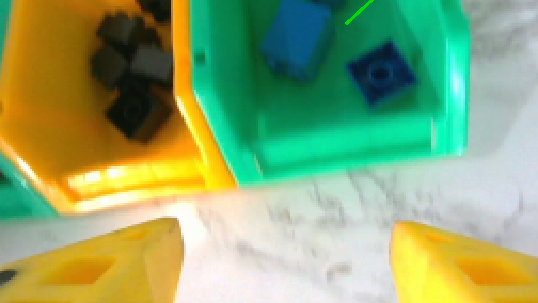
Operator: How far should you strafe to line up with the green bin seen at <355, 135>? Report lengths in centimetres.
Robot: right 3.3
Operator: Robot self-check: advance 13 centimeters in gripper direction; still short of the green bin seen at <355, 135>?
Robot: no
